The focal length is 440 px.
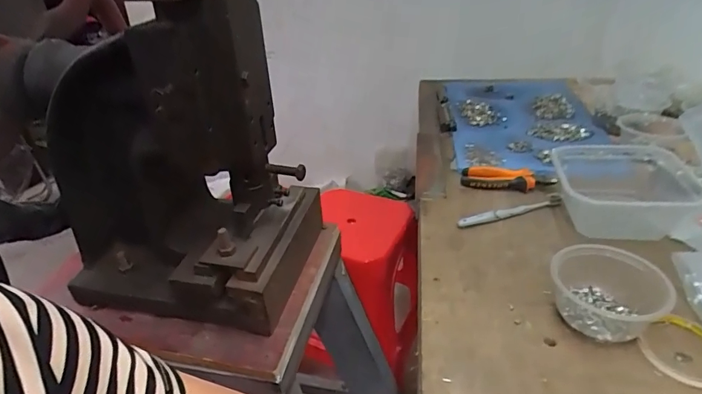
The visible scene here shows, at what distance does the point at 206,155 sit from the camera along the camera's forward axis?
489 mm

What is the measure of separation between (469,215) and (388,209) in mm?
444

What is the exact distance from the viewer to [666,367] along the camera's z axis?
0.438 m

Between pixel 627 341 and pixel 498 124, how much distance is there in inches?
21.85

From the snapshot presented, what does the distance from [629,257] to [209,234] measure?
20.04 inches

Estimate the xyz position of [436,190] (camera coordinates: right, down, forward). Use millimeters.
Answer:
(144, -12, 740)

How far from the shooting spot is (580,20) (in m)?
0.859

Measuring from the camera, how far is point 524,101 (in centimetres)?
104.8

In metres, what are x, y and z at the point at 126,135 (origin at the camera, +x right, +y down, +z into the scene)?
(-0.264, -0.073, 0.517)

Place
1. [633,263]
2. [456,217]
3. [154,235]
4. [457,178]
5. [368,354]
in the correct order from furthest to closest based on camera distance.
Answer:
[368,354]
[457,178]
[456,217]
[154,235]
[633,263]

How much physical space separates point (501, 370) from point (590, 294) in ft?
0.517

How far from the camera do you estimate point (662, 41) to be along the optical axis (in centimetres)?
98.5

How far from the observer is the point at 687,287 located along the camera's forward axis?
511 mm

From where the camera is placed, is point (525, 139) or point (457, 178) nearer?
point (457, 178)

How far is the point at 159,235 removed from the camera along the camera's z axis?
592 millimetres

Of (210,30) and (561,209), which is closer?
(210,30)

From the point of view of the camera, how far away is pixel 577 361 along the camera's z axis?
0.454 meters

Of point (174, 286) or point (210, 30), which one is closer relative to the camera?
point (210, 30)

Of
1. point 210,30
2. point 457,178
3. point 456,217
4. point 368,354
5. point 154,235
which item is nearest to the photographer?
point 210,30

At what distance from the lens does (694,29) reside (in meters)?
0.952

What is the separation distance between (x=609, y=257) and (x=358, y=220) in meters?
0.670

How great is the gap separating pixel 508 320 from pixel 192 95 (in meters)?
0.422

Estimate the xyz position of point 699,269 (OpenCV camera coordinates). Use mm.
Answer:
(405, 84, 509)
